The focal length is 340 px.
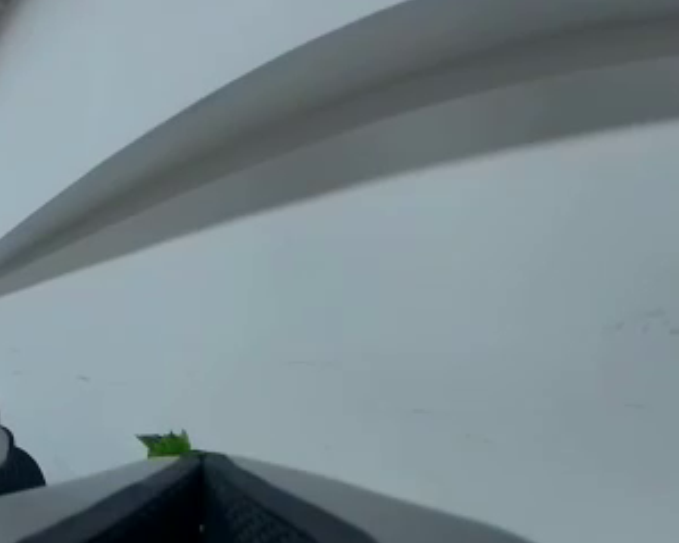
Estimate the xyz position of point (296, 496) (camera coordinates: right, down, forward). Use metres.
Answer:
(-0.007, 0.057, 0.079)

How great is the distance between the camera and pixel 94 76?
2.101 ft

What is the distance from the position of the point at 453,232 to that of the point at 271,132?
38.4cm

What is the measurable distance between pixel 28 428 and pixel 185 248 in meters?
1.21

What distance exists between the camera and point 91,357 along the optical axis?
31.93 inches

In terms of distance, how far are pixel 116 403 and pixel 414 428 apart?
763 millimetres

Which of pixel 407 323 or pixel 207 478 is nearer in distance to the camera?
pixel 207 478

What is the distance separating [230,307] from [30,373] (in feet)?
3.58

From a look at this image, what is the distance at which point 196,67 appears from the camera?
520mm

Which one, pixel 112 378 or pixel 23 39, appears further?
pixel 23 39

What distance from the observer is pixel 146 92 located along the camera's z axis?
0.56 m

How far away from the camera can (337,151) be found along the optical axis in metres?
0.62

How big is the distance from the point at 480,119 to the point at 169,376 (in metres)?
0.80

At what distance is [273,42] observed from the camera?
471mm

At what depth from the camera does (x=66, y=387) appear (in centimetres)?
85.4

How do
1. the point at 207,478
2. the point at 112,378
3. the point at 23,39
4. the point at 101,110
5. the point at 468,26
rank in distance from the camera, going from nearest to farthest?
1. the point at 207,478
2. the point at 468,26
3. the point at 101,110
4. the point at 112,378
5. the point at 23,39

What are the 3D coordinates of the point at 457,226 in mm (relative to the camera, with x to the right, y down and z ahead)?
(180, -68, 550)

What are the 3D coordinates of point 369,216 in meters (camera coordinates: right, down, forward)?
(0.050, -0.090, 0.593)

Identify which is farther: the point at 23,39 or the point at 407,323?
the point at 23,39

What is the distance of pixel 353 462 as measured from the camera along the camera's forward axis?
0.56 metres

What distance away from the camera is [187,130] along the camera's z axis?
0.58 metres

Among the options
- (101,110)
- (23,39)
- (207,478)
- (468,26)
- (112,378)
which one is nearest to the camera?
(207,478)

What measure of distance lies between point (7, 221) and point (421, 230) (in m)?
1.24
